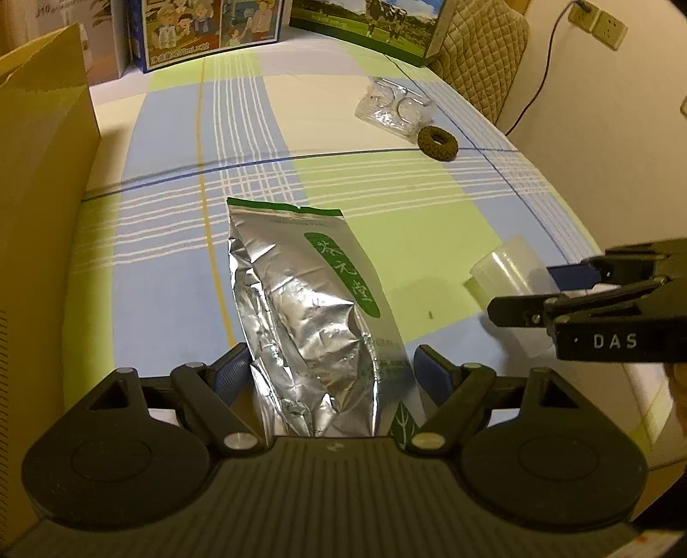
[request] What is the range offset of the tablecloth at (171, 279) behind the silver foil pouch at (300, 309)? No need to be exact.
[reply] about 4 centimetres
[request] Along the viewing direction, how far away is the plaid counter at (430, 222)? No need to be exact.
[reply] about 24 centimetres
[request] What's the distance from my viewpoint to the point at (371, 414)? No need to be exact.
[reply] about 12 centimetres
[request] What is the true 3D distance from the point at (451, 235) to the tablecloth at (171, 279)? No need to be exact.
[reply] about 21 centimetres
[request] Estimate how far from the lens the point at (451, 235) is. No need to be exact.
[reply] about 24 centimetres
